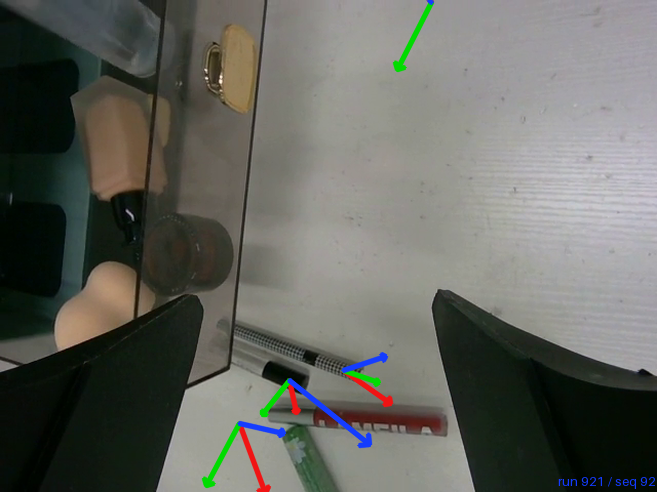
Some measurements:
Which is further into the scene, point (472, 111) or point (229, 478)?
Point (229, 478).

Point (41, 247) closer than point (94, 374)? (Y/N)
N.

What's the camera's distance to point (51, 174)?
Approximately 30.1 centimeters.

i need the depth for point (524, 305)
Approximately 25.0 centimeters.

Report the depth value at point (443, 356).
Approximately 13.7 centimeters.

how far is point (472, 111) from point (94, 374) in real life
Approximately 25.9 centimeters.

